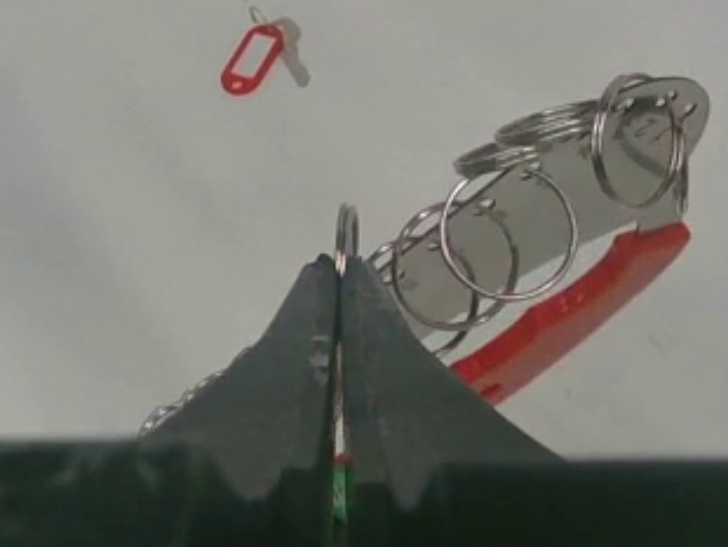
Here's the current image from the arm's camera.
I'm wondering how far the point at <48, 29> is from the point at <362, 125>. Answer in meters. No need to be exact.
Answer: roughly 0.21 m
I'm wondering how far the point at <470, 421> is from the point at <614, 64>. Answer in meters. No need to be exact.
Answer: roughly 0.42 m
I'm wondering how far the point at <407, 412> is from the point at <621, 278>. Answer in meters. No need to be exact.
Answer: roughly 0.10 m
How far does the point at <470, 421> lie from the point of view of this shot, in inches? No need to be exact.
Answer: roughly 3 in
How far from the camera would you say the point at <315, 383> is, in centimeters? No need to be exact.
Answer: roughly 10 cm
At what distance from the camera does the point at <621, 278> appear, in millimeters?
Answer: roughly 173 mm
